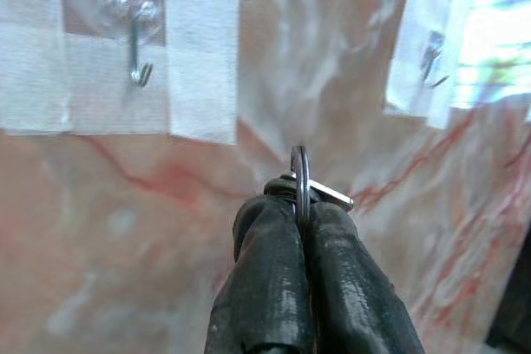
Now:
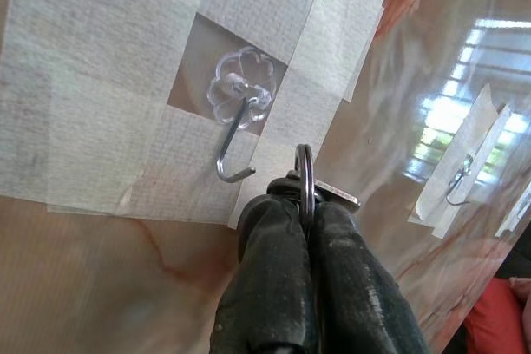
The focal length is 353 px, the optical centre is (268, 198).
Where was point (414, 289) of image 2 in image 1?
[431, 190]
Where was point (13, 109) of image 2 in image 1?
out of view
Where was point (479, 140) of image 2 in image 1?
[441, 13]
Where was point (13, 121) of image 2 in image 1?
out of view
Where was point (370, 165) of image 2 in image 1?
[307, 59]
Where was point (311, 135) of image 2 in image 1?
[221, 39]
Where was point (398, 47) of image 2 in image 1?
out of view
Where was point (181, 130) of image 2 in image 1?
[92, 54]
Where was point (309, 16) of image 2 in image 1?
out of view
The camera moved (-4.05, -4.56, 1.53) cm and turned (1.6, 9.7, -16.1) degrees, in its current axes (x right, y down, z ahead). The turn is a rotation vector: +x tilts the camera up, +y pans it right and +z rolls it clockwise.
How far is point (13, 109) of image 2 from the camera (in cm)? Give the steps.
Same point in image 1: out of view, so can't triangulate
Depth ≈ 7.0 cm
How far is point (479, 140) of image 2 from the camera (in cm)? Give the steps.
Same point in image 1: (441, 13)
Lens distortion: small
Without the rotation = (441, 13) rotated by (-1.6, -9.7, 16.1) degrees = (409, 81)
Shift in x = 409 - 479 = -70 px
Pixels from centre = 409 - 268 = 141 px
Depth = (focal length × move right - pixels from centre × move ahead) / shift = (353 × (-4.05) - 141 × 1.53) / (-70) = (-1429.65 - 215.73) / (-70) = -1645.38 / (-70) = 23.5 cm
